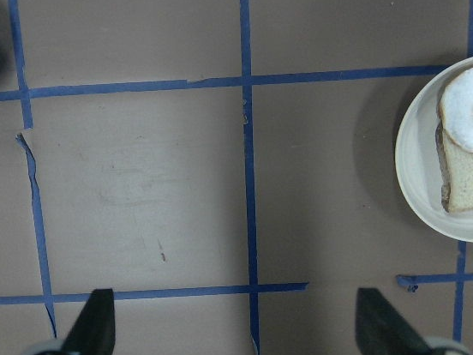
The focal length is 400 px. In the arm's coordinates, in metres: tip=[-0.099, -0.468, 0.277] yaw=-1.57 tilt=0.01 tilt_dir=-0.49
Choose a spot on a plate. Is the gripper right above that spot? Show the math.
Plate: at (416, 158)
Going straight down, the gripper lands at: (213, 180)
Error right in the picture ≈ 0.221 m
Error up in the picture ≈ 0.021 m
Picture right, in the arm's axes = (cos(yaw), sin(yaw)) = (cos(-1.57), sin(-1.57)) = (0.001, -1.000)
Picture up, in the arm's axes = (-sin(yaw), cos(yaw)) = (1.000, 0.001)
Move = error right × picture right + error up × picture up = 0.221 × (0.001, -1.000) + 0.021 × (1.000, 0.001) = (0.021, -0.221) m
Goal = tip + move = (-0.099, -0.468) + (0.021, -0.221) = (-0.078, -0.689) m
Length of the move = √(0.021² + (-0.221)²) = 0.222 m
Lined up (within 0.02 m)? 0.222 ≥ 0.02, so no
